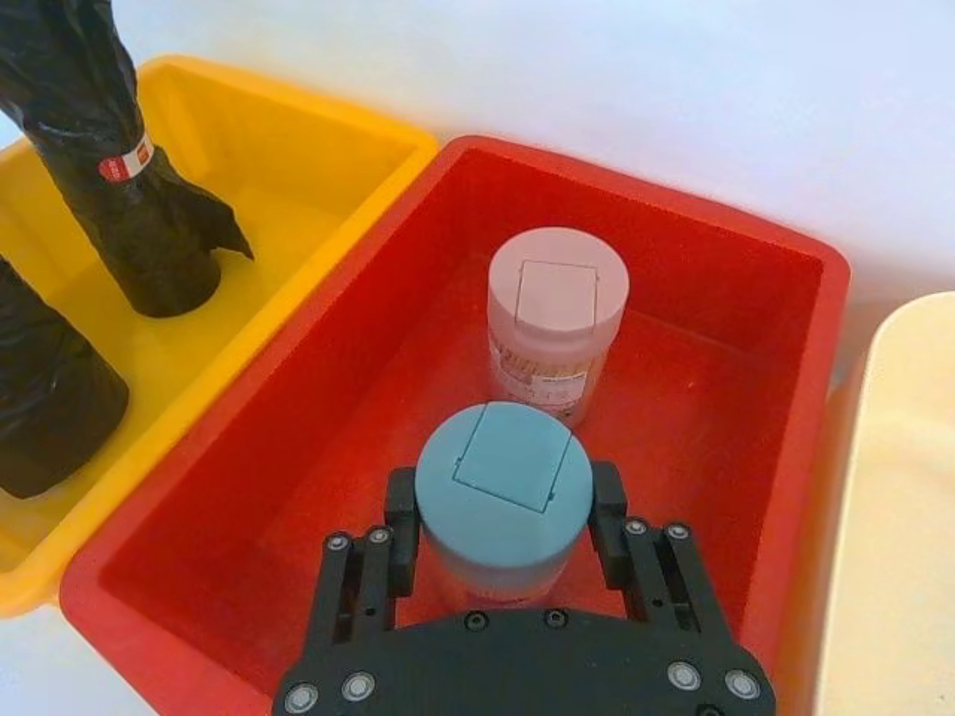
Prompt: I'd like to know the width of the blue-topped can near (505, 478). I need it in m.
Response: 0.045 metres

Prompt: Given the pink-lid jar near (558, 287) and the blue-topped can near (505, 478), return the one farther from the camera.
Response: the pink-lid jar

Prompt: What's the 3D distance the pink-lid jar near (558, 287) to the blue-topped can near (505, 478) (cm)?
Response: 7.9 centimetres

